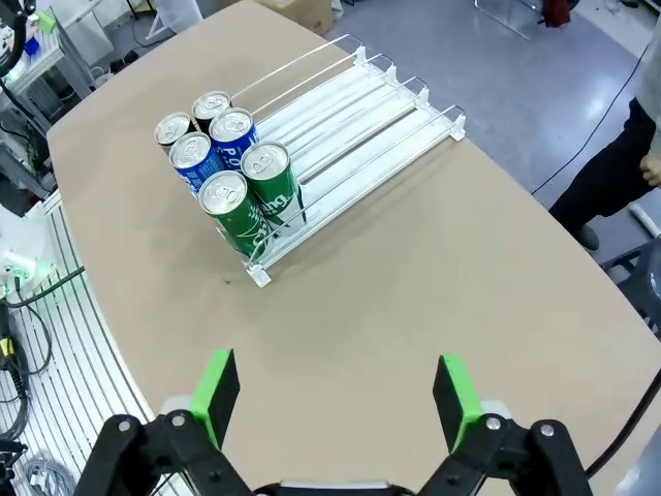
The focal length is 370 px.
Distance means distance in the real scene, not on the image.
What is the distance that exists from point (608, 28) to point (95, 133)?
345.3 centimetres

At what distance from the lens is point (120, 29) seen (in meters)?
2.364

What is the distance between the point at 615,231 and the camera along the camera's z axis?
1.375m

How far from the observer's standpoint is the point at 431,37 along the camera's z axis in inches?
74.26

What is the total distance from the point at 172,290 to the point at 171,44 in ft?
1.997

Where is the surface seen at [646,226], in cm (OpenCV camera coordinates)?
(156.6, -15.4, 135.1)

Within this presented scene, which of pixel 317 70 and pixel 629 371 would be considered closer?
pixel 629 371

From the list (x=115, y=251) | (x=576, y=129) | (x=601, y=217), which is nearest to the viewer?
(x=115, y=251)

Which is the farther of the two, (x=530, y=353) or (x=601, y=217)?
(x=601, y=217)

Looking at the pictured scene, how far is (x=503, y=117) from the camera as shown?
162.5cm

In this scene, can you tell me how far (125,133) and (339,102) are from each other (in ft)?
1.346

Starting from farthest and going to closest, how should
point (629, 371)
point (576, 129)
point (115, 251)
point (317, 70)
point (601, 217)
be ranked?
point (576, 129) > point (601, 217) > point (317, 70) > point (115, 251) > point (629, 371)

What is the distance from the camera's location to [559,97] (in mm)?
1661

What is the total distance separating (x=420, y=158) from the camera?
0.520 meters

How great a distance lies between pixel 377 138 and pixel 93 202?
0.495 metres

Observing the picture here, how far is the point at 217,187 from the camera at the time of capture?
36.3 cm

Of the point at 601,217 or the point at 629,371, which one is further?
the point at 601,217

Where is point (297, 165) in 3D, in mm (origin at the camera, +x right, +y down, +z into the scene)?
(-46, -133, 526)

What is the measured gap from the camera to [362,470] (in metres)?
0.376

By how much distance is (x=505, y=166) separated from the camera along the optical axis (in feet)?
4.984

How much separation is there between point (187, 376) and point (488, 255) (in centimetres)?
41.9

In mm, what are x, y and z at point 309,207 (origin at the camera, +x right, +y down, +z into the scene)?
(-27, -67, 489)

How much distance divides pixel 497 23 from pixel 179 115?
2.419 meters
